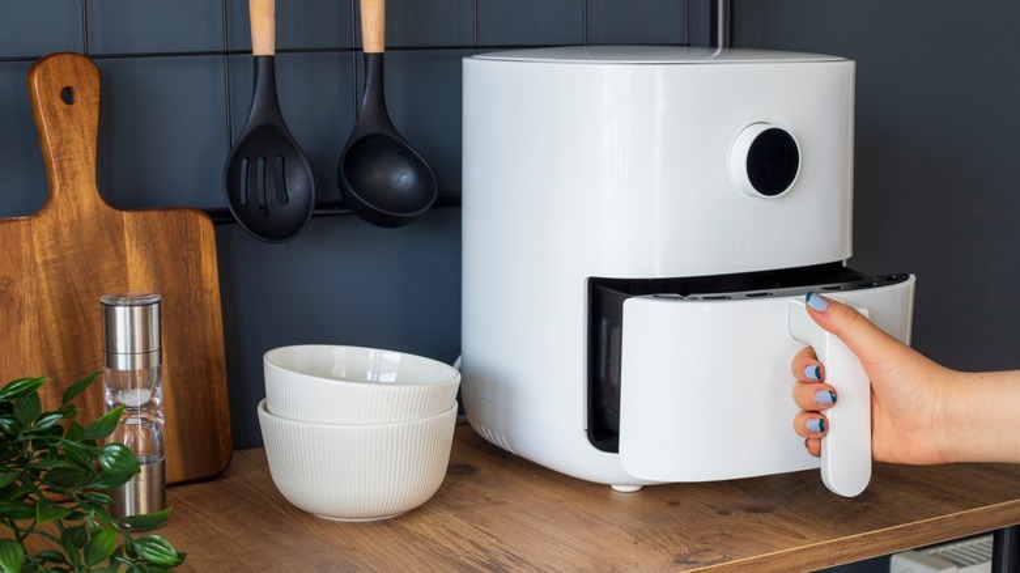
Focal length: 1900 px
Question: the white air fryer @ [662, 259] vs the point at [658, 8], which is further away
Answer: the point at [658, 8]

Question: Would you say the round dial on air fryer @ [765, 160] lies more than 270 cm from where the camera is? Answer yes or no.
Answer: no

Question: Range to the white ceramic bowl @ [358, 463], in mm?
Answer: 1289 mm

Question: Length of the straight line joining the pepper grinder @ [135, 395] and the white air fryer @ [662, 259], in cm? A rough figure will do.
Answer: 37 cm

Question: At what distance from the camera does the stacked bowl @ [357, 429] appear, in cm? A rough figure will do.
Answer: 128 cm

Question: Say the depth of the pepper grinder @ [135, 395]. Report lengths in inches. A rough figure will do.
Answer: 51 in

